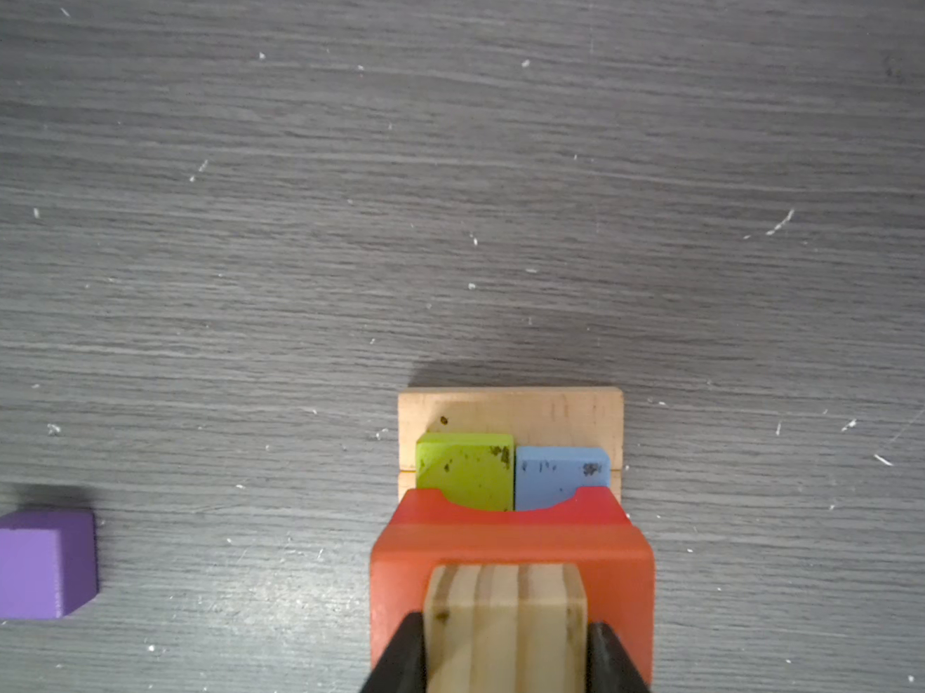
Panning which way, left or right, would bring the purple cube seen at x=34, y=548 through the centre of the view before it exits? left
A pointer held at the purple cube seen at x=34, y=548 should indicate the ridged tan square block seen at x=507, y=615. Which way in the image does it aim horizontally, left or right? right
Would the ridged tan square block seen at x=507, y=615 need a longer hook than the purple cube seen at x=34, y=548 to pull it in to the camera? no
